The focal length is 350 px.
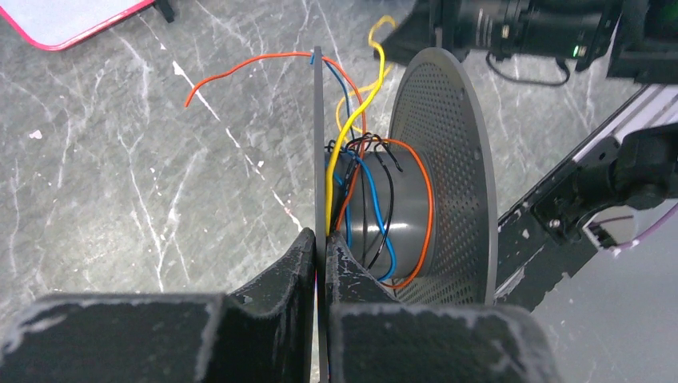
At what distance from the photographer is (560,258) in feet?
1.593

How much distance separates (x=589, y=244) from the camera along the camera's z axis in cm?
49.8

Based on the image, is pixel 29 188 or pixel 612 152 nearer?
pixel 29 188

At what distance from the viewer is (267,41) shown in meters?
0.472

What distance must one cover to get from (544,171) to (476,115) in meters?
0.446

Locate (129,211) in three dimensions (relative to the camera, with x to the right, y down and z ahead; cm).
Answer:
(-24.5, 2.1, 40.3)

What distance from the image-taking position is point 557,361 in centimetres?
45.8

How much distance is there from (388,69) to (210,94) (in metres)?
0.246

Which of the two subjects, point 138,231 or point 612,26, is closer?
point 612,26

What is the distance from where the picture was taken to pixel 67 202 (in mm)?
393

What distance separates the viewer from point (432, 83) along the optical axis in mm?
183

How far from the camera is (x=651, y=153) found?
382 mm

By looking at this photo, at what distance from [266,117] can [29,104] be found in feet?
0.908

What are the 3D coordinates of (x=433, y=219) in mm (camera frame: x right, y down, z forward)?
(49, 13, 177)

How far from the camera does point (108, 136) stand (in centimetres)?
41.3

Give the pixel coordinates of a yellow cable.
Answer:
(352,128)

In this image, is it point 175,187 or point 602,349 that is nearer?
point 175,187

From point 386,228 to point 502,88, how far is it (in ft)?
1.484

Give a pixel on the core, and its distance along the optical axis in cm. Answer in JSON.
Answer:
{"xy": [404, 200], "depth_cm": 18.1}
